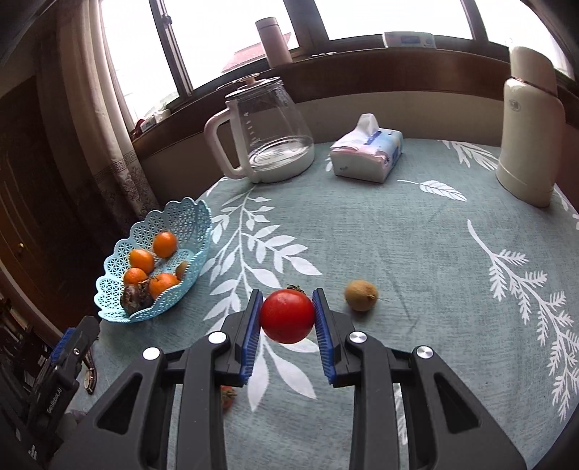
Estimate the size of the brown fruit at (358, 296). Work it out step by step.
Real span ≈ 2.6 cm
Edges: (349, 306), (371, 284)
Span in pixels = sqrt((371 - 349)^2 + (306 - 284)^2) = 31 px
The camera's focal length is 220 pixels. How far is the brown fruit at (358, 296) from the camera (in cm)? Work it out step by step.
Depth = focal length * real span / span in pixels = 220 * 2.6 / 31 = 18.5 cm
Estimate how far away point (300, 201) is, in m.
0.32
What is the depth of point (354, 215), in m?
0.27
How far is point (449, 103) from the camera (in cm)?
35.9
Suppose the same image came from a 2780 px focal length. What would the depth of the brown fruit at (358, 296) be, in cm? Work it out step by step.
Depth = focal length * real span / span in pixels = 2780 * 2.6 / 31 = 233.2 cm
